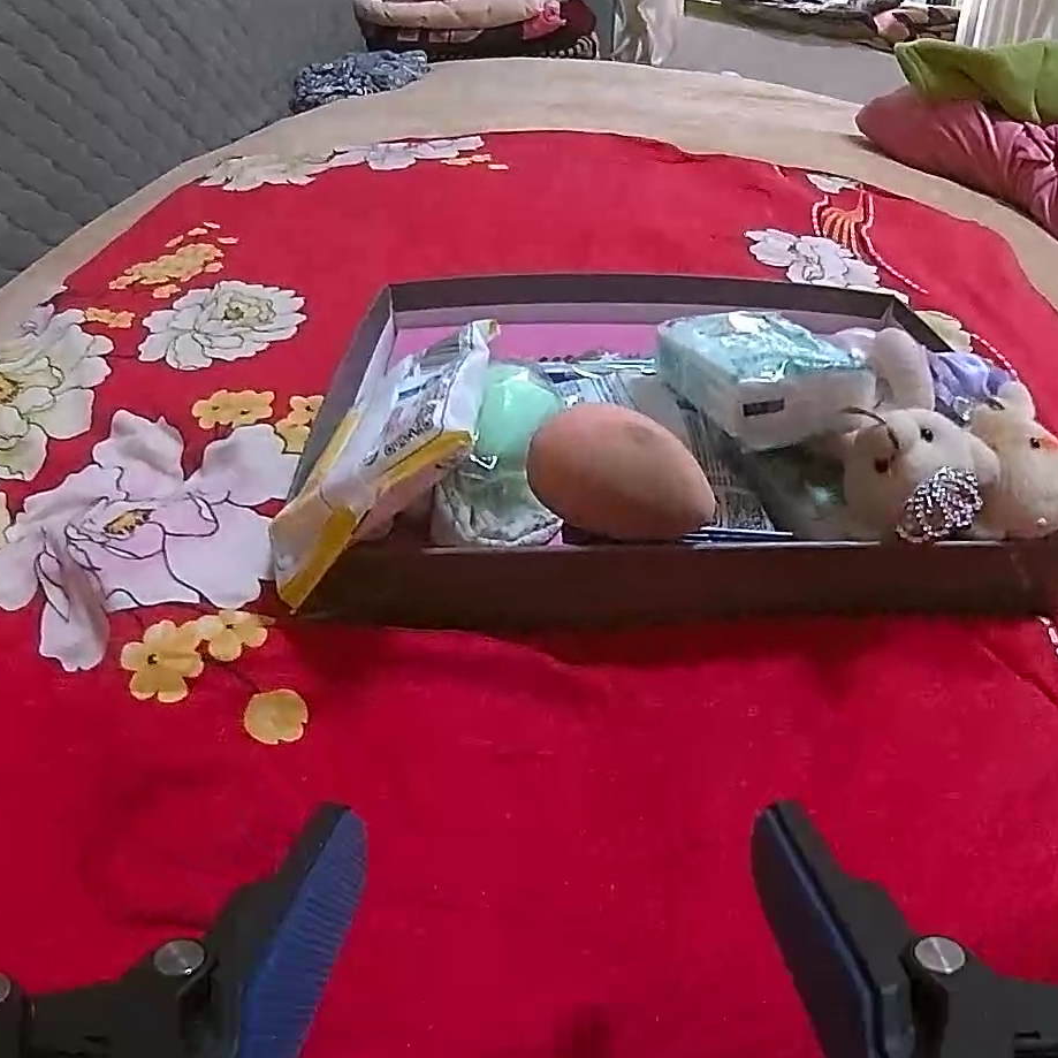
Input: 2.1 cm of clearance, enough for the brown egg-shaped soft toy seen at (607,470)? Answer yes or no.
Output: No.
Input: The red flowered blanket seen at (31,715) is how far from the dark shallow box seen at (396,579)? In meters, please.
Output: 0.139 m or so.
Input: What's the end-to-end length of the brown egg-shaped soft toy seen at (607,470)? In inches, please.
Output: Roughly 2.2 in at its longest.
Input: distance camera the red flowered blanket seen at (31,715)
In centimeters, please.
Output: Maybe 18.8 cm.
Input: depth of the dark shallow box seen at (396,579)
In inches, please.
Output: Maybe 8.1 in.
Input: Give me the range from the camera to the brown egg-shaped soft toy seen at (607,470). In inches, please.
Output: I'd estimate 7.5 in.
